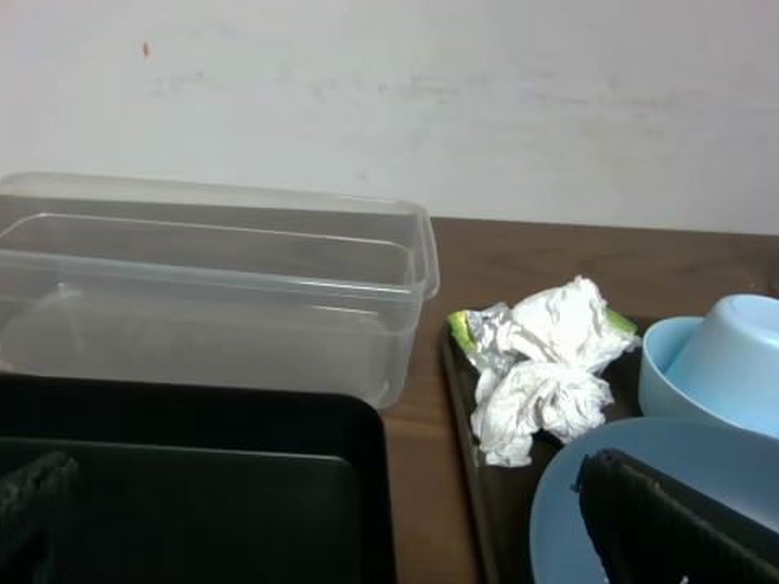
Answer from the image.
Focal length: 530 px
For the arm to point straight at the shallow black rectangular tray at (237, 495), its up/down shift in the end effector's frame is 147 mm down.
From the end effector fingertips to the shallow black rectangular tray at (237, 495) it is 204 mm.
